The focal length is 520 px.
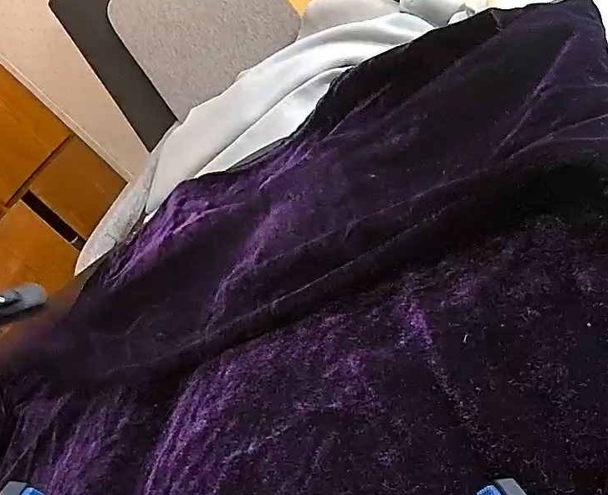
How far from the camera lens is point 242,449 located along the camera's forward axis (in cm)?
17.4

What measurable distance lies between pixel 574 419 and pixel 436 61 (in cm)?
24.3

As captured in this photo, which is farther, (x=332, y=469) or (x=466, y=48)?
(x=466, y=48)

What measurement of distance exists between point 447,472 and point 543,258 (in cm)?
7.5

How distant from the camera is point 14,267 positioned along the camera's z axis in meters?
1.198

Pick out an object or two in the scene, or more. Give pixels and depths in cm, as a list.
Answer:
- dark purple velvet garment [385,349]: 16.9 cm
- grey cloth [302,81]: 71.5 cm

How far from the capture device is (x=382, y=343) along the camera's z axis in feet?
0.563

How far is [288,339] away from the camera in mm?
207

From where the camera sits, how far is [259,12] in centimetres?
90.4

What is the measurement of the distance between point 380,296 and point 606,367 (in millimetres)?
95

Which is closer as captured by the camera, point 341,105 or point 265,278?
point 265,278

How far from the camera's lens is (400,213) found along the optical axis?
200 mm

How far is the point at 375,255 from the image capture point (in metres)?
0.197

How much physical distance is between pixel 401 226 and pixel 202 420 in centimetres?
11.1

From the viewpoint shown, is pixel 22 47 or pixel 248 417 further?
pixel 22 47

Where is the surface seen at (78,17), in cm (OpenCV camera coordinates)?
(-53.4, -59.2, 110.2)

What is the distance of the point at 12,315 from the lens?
0.351 meters

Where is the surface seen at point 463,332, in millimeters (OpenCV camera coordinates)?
(50, 25, 153)
